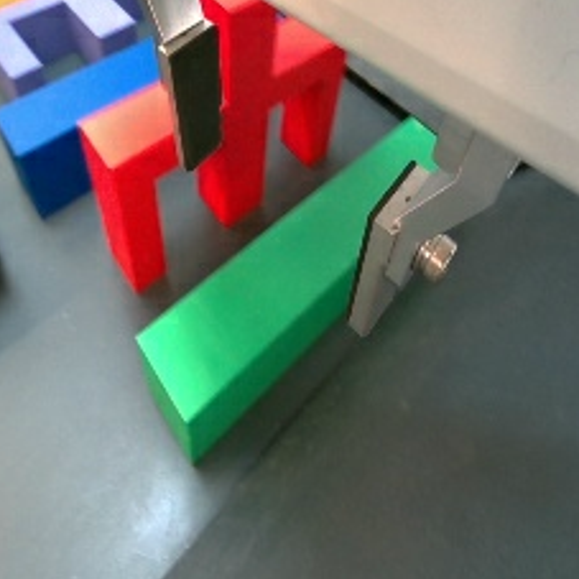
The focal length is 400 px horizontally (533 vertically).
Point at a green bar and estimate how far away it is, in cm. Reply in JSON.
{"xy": [212, 355], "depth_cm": 16.8}
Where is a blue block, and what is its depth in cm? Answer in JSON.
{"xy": [39, 131], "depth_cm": 22.3}
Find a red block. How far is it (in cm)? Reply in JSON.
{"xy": [269, 62], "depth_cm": 19.8}
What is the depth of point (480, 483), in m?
0.119
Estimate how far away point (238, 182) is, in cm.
23.2
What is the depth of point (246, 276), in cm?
18.7
